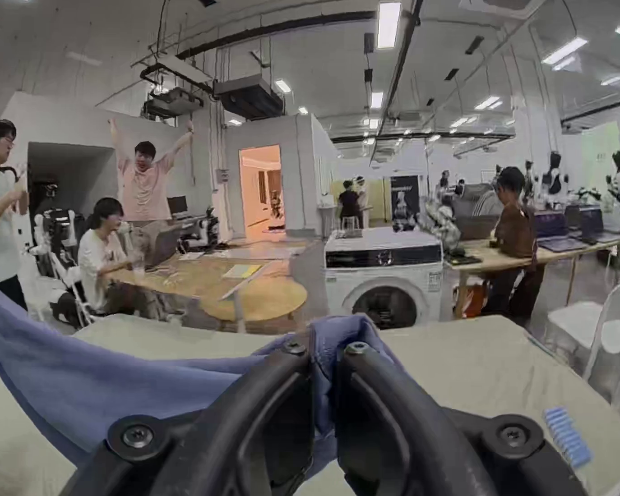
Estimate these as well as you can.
Need the farther of the surface at <298, 154> and the surface at <142, 267> from the camera.
=> surface at <298, 154>
Estimate depth: the surface at <375, 151>. (Unit: meters) Just the number.
=> 7.04
I need to know if the surface at <195, 161> is closer than 4 metres to the camera.
=> Nope
